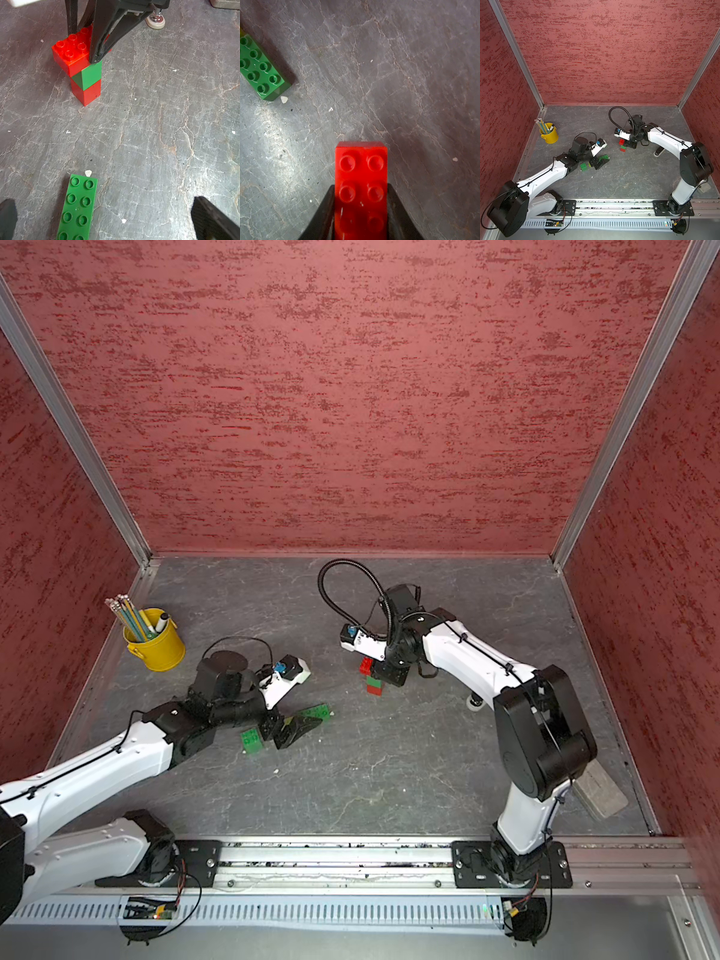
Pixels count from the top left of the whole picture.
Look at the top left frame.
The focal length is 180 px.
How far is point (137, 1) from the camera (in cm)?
14.8
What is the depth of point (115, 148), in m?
0.241
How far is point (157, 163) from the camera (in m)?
0.234
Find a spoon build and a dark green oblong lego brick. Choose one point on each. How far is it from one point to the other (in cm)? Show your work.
Spoon build: at (87, 84), depth ≈ 23.5 cm
Dark green oblong lego brick: at (76, 212), depth ≈ 18.7 cm
Gap in the image plane ≈ 13.0 cm
Depth gap = 23.5 − 18.7 = 4.8 cm
Distance = √(gap in the image plane² + depth gap²) = √(13.0² + 4.8²) = 13.9 cm
